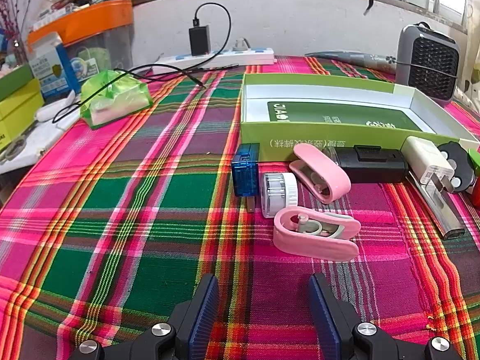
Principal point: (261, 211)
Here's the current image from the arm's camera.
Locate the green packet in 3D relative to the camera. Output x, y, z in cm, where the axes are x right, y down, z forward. -17.3, -15.3, 26.6
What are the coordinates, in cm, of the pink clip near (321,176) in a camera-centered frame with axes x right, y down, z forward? 3.8, -2.5, 15.7
